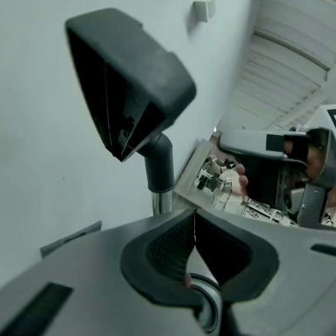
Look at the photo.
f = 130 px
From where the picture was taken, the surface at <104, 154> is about 0.387 meters away.
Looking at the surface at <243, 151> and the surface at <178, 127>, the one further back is the surface at <178, 127>.
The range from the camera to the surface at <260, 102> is 2.068 meters.
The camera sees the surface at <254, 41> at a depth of 0.874 meters.
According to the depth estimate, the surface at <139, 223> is 0.091 meters from the camera.
